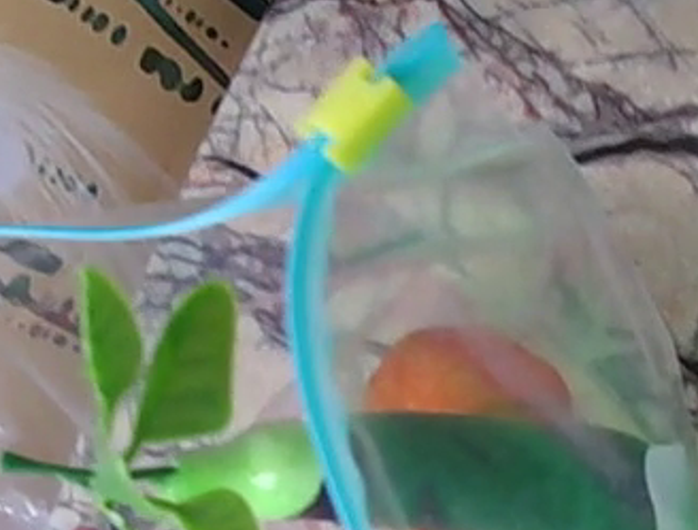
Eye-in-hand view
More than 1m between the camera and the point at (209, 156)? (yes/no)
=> no
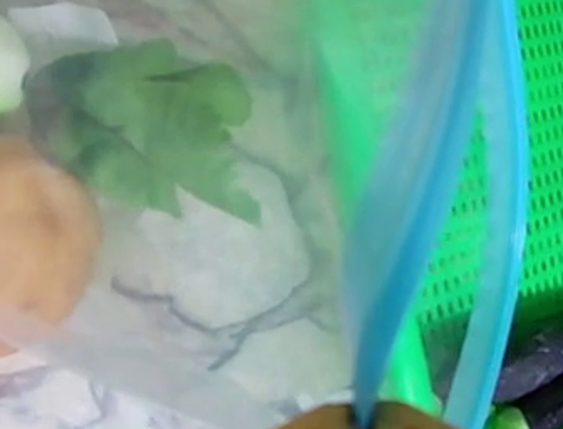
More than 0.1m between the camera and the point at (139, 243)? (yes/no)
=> yes
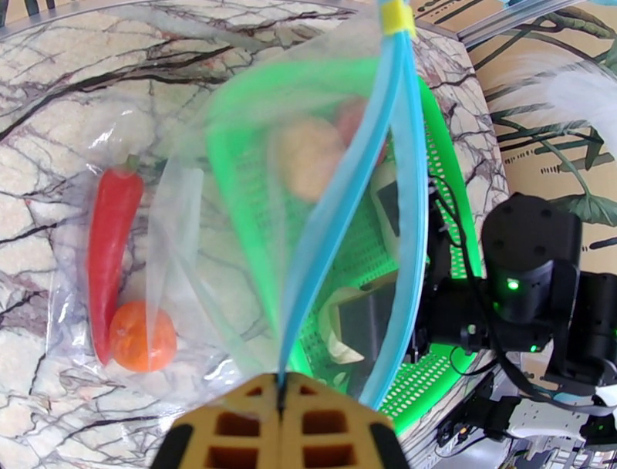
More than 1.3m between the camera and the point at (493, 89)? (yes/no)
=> no
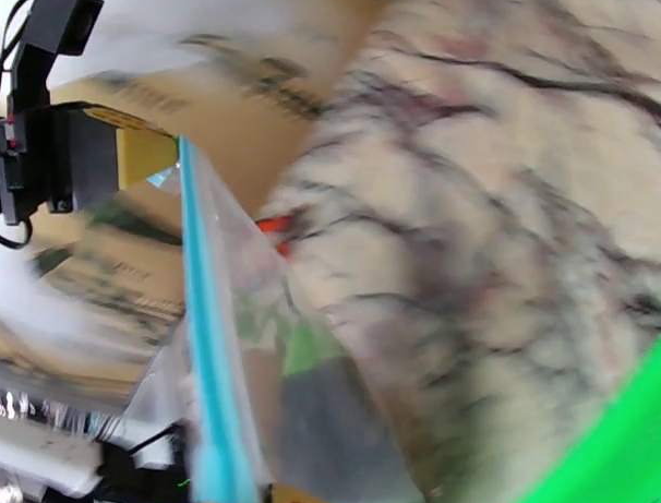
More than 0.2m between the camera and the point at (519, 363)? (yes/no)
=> yes
